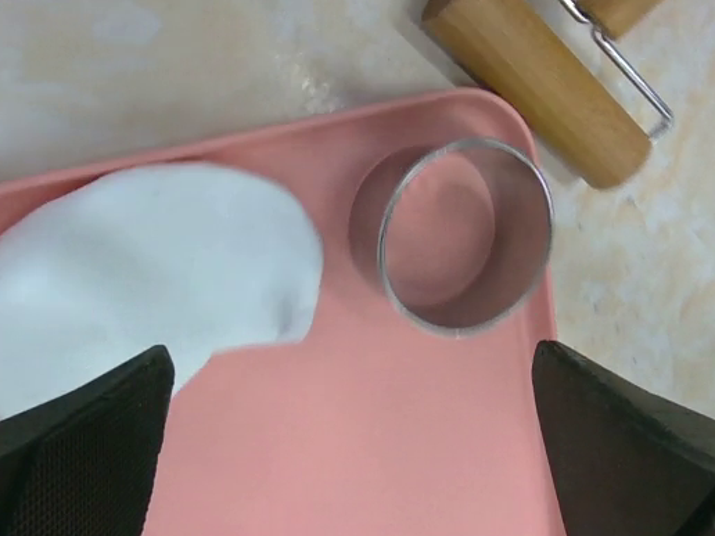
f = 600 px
Query: What distance separates the point at 94,443 from the camera (cm)? Roughly is fine. Leave out the unit.
Result: 10
Query: Looking at this photo, what's the depth of the point at 186,32 (cm)? Roughly is fine. Leave out the unit.
Result: 20
Query: i need the depth for the point at 269,493
Answer in cm. Roughly is fine. Leave out the unit.
Result: 24
Query: camera to the point at 457,198 distance pls
Answer in cm. Roughly is fine. Leave out the unit.
Result: 25
Query: depth from camera for the point at 503,407
Answer in cm. Roughly is fine. Leave out the unit.
Result: 28
Query: Compute the depth of the point at 347,352 in camera coordinates. Answer in cm. Roughly is fine. Leave out the unit.
Result: 24
